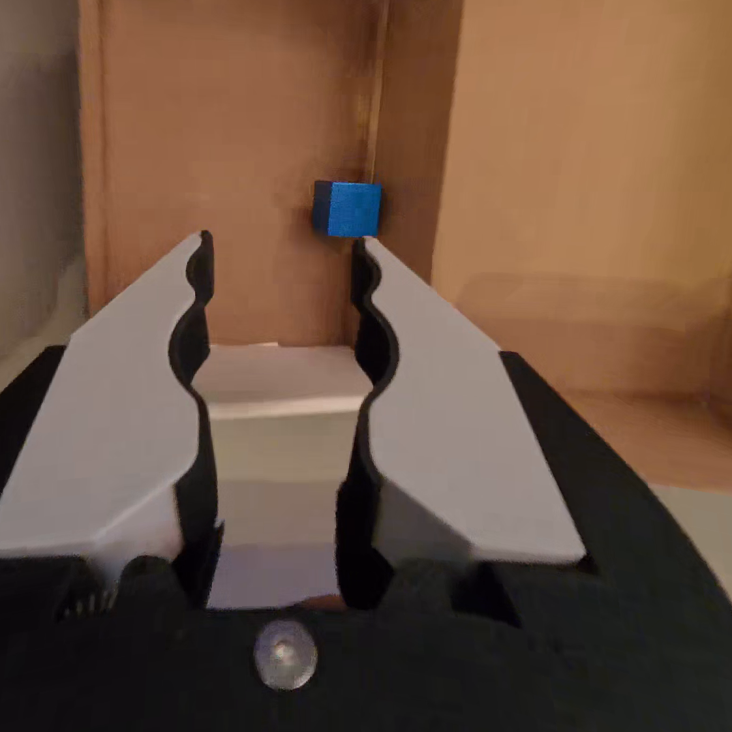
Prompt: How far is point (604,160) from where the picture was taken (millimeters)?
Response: 173 millimeters

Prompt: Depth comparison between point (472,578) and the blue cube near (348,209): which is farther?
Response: The blue cube near (348,209)

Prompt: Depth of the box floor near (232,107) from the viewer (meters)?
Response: 0.180 meters

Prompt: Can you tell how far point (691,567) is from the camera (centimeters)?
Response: 7.2 centimeters

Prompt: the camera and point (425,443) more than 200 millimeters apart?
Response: No

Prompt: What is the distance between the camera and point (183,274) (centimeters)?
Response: 10.6 centimeters

